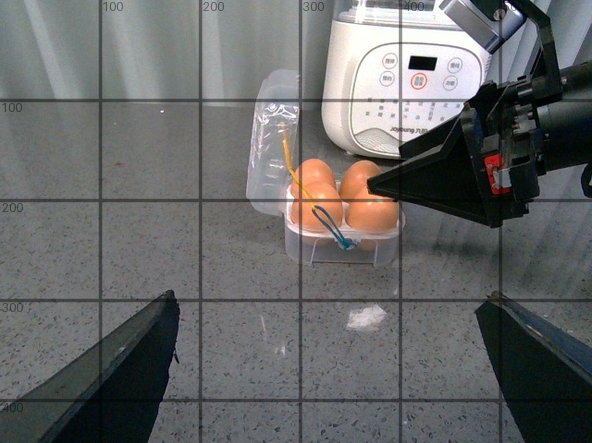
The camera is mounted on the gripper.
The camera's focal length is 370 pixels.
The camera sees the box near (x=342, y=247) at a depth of 0.30 meters.
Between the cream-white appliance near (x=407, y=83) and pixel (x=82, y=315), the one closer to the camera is pixel (x=82, y=315).
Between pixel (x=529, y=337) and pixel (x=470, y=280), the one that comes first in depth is pixel (x=529, y=337).
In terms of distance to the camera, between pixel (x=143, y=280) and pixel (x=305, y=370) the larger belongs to pixel (x=143, y=280).
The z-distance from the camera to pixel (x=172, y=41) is 0.66 meters.
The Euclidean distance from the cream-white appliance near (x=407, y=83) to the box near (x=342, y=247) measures 0.24 meters.
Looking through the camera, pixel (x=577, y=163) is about 0.20 meters away.
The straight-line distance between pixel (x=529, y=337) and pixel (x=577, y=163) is 0.17 meters.
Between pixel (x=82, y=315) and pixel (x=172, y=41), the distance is 0.58 meters.
